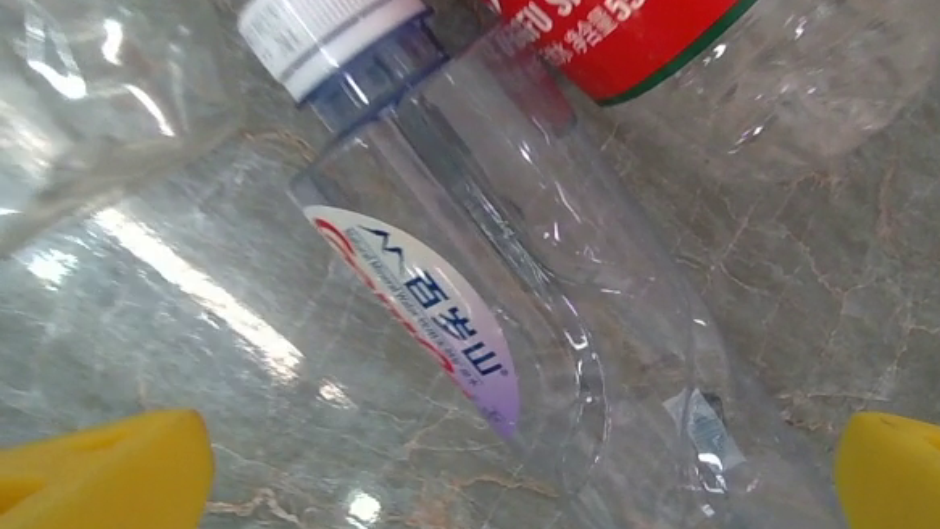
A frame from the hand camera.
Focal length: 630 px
Query: if the gripper shifts left, is it moving toward the bottle near column 460, row 189? Format: JSON
Result: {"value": true}
Query: If the camera-carrying gripper advances 2 cm, do the fingertips stop short of the point even with the bottle near column 460, row 189? Format: JSON
Result: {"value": true}
